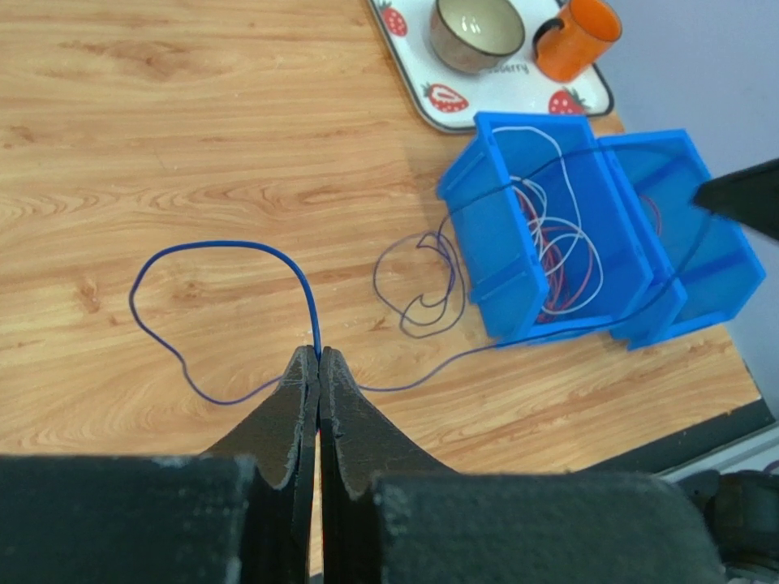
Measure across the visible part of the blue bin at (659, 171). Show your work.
Real span ≈ 24.6 cm
Edge pixels: (676, 131), (690, 331)
Apparent span = √((690 − 676)² + (331 − 131)²) = 200 px
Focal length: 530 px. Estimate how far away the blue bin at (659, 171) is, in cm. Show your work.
Distance from the camera = focal length × real span ÷ apparent span = 530 × 24.6 ÷ 200 = 65.2 cm
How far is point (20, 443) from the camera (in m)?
0.421
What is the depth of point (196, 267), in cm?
51.7
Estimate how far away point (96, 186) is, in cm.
51.5
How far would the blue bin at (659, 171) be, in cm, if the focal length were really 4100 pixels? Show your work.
Distance from the camera = focal length × real span ÷ apparent span = 4100 × 24.6 ÷ 200 = 504.3 cm
